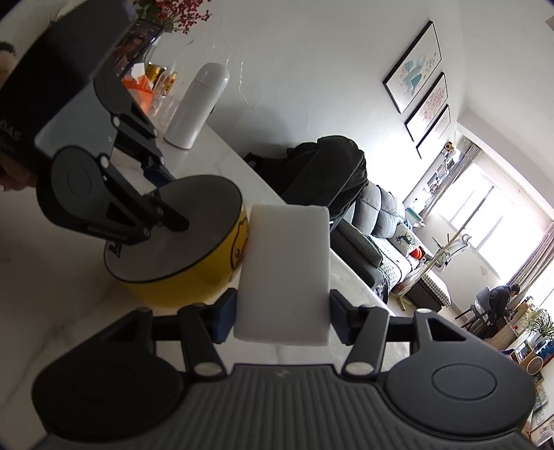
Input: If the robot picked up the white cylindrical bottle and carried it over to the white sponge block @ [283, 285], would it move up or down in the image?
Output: Down
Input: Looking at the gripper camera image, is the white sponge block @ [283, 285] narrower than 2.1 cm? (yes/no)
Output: No
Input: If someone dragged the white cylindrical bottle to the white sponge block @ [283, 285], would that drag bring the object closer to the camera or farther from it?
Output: Closer
